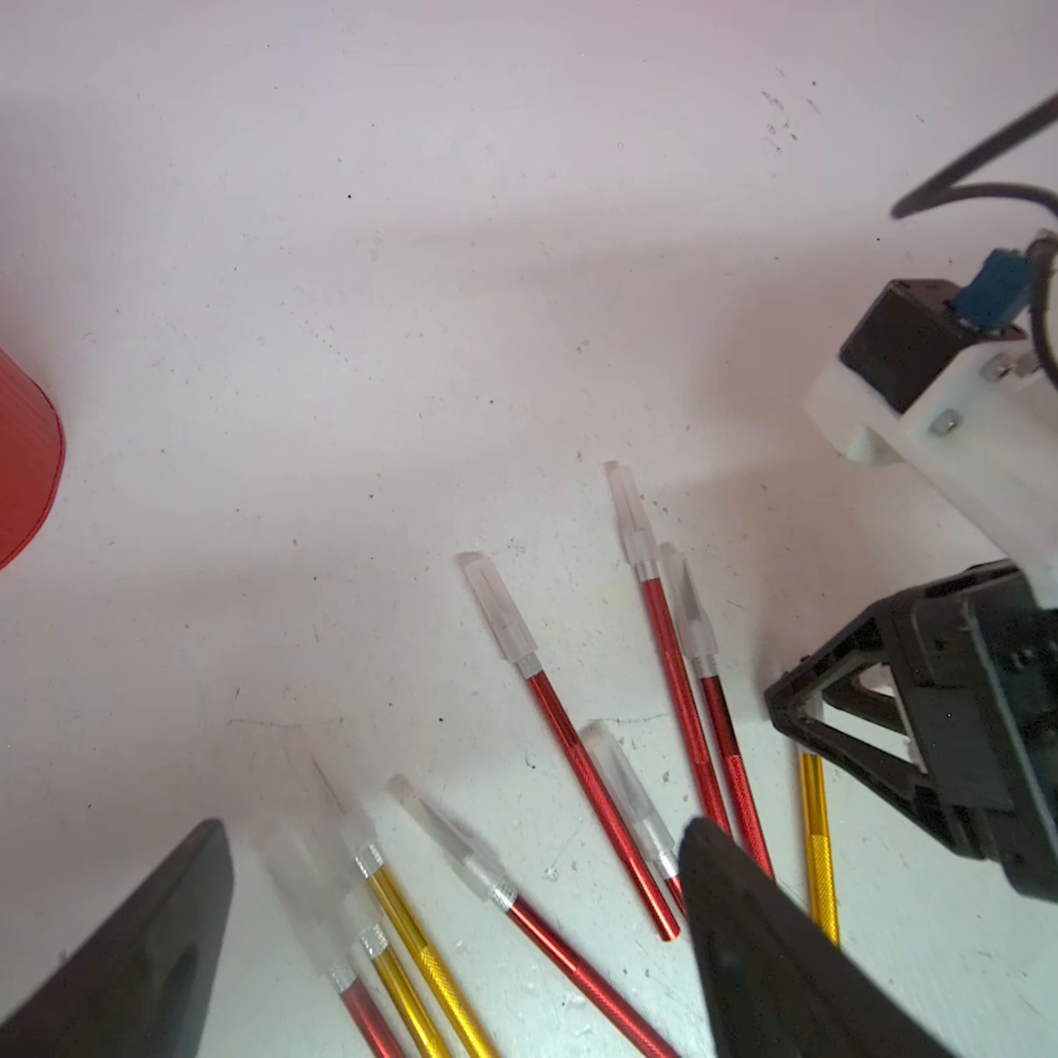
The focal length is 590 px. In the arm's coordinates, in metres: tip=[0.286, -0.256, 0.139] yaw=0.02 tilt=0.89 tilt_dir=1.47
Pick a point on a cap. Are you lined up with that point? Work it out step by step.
Cap: pixel (477, 865)
Going straight down, the gripper lands at: (403, 823)
Error right in the picture ≈ 0.025 m
Error up in the picture ≈ -0.012 m
Picture right, in the arm's axes = (cos(yaw), sin(yaw)) = (cos(0.02), sin(0.02)) = (1.000, 0.020)
Picture up, in the arm's axes = (-sin(yaw), cos(yaw)) = (-0.020, 1.000)
Move = error right · picture right + error up · picture up = 0.025 · (1.000, 0.020) + (-0.012) · (-0.020, 1.000) = (0.025, -0.011) m
Target = tip + move = (0.286, -0.256) + (0.025, -0.011) = (0.311, -0.267) m
Length of the move = √(0.025² + (-0.011)²) = 0.027 m
Lined up (within 0.02 m)? 0.027 ≥ 0.02, so no
